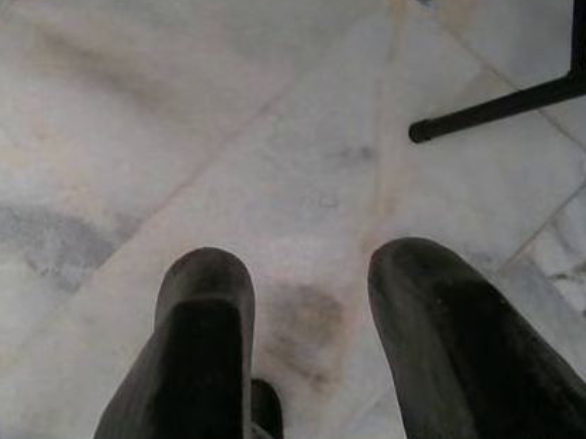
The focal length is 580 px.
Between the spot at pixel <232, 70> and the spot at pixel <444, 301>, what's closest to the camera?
The spot at pixel <444, 301>
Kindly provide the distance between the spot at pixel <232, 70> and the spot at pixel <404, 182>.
236 mm
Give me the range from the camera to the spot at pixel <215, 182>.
647 mm
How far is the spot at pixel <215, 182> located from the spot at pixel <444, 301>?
584 mm
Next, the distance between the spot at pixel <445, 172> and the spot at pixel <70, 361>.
466 mm
